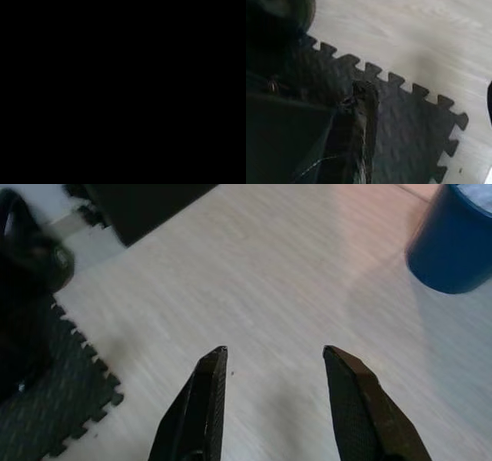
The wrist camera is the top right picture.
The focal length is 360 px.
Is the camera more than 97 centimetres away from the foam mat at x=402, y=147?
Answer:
No.
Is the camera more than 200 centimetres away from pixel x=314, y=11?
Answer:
No.
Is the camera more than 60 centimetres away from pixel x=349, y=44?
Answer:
Yes.
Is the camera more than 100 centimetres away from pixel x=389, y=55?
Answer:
No.
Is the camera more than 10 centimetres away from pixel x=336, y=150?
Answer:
No.
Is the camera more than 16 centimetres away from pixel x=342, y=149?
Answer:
No.
